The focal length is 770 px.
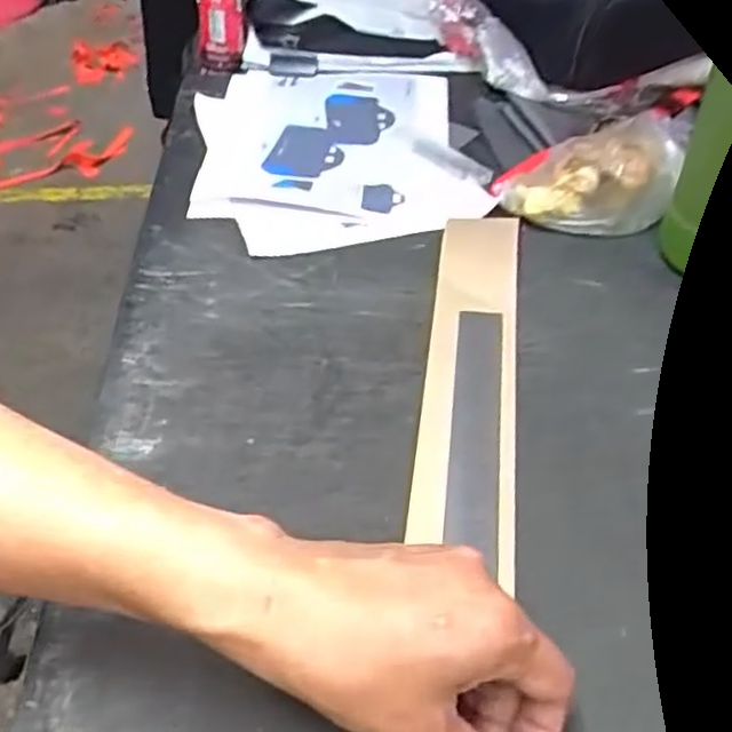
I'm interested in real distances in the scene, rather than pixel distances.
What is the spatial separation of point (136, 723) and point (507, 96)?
67.2 cm

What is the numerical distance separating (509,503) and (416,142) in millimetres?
418

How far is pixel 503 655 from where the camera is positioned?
283 millimetres

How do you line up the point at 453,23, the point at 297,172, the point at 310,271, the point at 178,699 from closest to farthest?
1. the point at 178,699
2. the point at 310,271
3. the point at 297,172
4. the point at 453,23

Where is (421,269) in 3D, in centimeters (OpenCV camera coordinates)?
(4.3, -7.5, 60.1)

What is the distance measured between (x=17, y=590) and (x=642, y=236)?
0.540 m

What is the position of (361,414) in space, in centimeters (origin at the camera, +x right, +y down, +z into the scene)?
(-0.3, 3.1, 48.7)

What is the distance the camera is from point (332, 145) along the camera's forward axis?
0.730 m

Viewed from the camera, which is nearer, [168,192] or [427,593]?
[427,593]

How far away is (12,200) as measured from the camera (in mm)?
2427

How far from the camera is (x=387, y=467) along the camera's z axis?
0.455 meters

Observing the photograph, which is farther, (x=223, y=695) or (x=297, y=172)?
(x=297, y=172)

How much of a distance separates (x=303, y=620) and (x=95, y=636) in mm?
154

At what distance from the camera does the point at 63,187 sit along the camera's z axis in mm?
2437

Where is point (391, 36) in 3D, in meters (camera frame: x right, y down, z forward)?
(0.031, -0.397, 0.932)

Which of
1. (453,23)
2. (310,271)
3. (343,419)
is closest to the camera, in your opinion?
(343,419)

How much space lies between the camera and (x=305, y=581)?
0.902 feet

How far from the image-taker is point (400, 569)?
290 millimetres

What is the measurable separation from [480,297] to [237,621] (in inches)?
14.17

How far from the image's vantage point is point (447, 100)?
0.835m

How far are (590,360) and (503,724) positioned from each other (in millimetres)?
267

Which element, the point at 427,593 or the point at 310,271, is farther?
the point at 310,271

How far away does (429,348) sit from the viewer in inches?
20.95
